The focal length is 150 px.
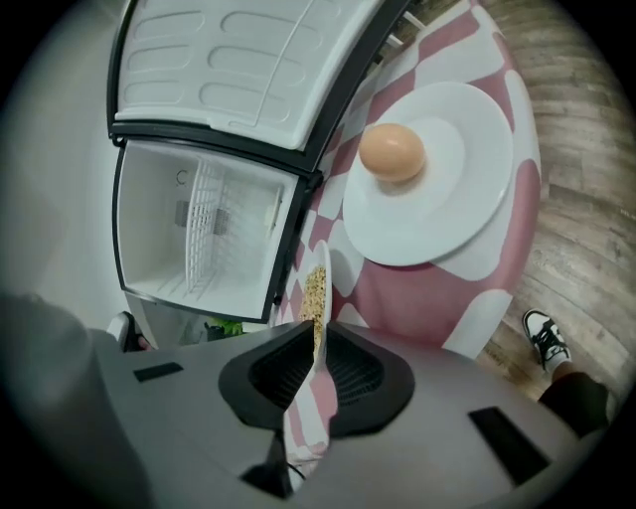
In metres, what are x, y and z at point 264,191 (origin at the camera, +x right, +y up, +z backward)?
(-0.180, 0.201, -0.469)

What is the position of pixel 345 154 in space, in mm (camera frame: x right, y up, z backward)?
(44, 159, -221)

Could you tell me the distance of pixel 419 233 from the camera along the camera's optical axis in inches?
3.19

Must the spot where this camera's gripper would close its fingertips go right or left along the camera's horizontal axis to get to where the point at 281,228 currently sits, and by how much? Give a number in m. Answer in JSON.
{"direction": "left", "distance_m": 0.075}

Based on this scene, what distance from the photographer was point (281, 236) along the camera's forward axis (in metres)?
0.332

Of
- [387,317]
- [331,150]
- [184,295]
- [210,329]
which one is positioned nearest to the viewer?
[387,317]

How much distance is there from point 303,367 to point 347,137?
318mm

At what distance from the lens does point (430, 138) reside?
81 mm

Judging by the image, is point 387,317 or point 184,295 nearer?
point 387,317

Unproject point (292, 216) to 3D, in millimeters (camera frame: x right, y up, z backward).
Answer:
(-57, 77, -323)

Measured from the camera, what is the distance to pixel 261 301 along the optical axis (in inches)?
15.08

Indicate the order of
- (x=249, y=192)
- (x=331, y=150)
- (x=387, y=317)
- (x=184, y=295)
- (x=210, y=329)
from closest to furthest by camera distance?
(x=387, y=317)
(x=331, y=150)
(x=184, y=295)
(x=249, y=192)
(x=210, y=329)

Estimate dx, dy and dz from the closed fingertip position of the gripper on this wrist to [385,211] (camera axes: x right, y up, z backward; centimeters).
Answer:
(6.2, 8.6, -1.0)

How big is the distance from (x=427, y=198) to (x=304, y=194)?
0.271 m

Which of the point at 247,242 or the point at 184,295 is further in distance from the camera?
the point at 247,242

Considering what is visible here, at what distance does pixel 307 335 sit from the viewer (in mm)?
95

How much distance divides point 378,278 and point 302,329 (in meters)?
0.068

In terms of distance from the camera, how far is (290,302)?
325 mm

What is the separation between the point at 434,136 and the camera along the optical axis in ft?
0.254

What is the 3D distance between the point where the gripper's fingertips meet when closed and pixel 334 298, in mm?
64

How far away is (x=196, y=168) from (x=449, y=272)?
24.15 inches

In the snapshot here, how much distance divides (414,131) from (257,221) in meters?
0.498

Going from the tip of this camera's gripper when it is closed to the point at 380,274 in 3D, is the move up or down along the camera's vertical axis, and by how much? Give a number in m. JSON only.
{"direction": "up", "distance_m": 0.035}

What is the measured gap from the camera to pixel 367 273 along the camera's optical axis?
0.416 ft

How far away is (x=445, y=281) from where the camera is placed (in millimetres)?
65

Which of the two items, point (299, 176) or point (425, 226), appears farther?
point (299, 176)

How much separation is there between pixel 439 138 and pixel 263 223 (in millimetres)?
513
